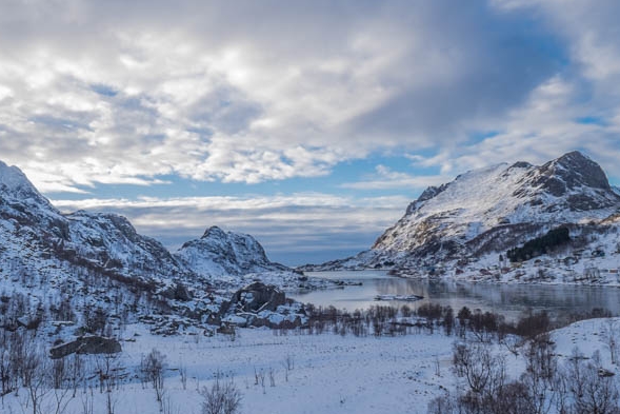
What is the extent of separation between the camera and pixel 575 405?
3525cm

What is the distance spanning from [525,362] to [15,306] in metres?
75.4

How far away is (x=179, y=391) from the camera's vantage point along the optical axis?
129ft

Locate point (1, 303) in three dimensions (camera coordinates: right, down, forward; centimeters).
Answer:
(-5098, 1606, 6352)

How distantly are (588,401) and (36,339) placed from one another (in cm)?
6683

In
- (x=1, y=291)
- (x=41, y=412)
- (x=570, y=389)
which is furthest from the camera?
(x=1, y=291)

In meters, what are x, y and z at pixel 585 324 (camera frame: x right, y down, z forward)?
(35.80, 16.23, 59.30)

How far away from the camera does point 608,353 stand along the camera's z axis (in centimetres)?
4761

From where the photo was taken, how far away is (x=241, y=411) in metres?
35.1

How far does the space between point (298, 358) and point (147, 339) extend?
27295 millimetres

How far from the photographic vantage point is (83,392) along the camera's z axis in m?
38.3

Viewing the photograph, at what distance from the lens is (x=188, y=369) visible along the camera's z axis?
5341 centimetres

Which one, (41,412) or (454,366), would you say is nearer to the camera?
(41,412)

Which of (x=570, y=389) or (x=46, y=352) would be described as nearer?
(x=570, y=389)

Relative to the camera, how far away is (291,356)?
6427 centimetres

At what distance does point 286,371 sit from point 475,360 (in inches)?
889

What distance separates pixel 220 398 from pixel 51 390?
950 inches

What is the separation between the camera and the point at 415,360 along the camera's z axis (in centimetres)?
5832

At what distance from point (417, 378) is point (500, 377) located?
891 cm

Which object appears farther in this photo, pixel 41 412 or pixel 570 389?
pixel 570 389

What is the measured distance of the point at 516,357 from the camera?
2117 inches

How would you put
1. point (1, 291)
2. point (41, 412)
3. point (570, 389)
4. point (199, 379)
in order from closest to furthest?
1. point (41, 412)
2. point (570, 389)
3. point (199, 379)
4. point (1, 291)

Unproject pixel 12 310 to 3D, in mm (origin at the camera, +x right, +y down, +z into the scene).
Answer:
(-48807, 16956, 63009)
